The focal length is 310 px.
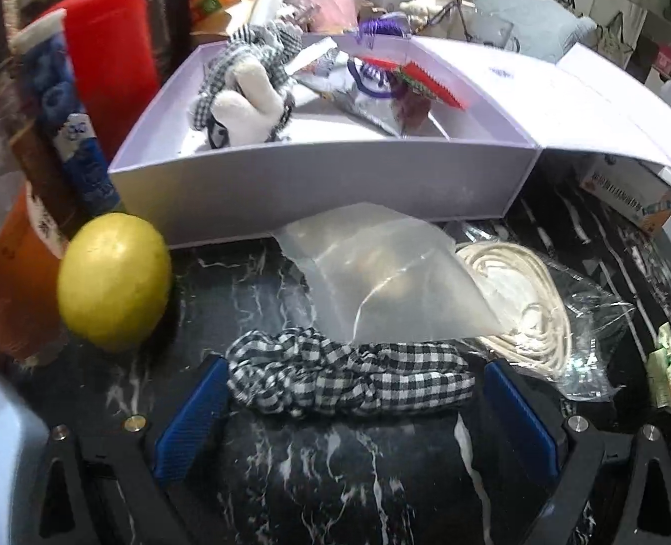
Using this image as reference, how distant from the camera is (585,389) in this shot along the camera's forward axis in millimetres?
112

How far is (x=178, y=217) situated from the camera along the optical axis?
13.5 cm

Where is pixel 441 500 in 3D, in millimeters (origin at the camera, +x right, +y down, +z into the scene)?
(41, 92, 93)

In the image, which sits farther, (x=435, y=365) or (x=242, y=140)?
(x=242, y=140)

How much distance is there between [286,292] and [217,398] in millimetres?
62

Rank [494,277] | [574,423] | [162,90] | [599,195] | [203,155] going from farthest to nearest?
[599,195] > [162,90] > [494,277] > [203,155] > [574,423]

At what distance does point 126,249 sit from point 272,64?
0.150m

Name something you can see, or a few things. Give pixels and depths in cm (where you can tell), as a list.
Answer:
- red container (110,56)
- open white box (305,181): 13.3 cm
- clear bag (385,271)
- black-and-white checked cloth (350,376): 11.2 cm
- yellow lemon (115,281): 9.2 cm

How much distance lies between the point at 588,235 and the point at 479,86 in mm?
143

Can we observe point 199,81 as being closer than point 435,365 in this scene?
No

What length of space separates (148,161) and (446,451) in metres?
0.211

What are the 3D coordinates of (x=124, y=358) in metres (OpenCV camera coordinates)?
(-0.102, 0.042, 0.118)

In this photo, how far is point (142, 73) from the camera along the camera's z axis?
152mm

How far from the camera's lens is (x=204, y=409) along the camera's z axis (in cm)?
8.5

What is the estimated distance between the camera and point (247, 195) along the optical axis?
133 millimetres

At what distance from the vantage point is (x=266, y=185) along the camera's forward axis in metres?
0.131

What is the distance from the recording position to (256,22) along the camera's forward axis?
0.816 ft

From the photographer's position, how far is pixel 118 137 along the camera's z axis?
0.161 metres
